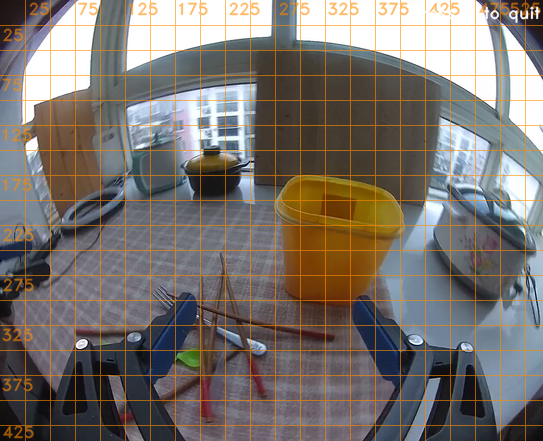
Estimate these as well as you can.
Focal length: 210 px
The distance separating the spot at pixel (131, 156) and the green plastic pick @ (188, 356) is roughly 889 millimetres.
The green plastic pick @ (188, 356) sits 202 millimetres from the camera.
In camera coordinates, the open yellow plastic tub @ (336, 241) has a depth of 197 millimetres.
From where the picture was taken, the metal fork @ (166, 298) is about 272 millimetres away.
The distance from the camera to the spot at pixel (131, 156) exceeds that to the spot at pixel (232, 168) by 212 millimetres.
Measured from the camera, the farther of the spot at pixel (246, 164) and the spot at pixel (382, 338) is the spot at pixel (246, 164).
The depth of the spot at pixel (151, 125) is 649 millimetres.
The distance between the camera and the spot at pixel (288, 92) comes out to 457 millimetres.
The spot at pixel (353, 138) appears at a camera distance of 491 millimetres.
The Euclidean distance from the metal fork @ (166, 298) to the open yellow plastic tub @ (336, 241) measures 249 millimetres.
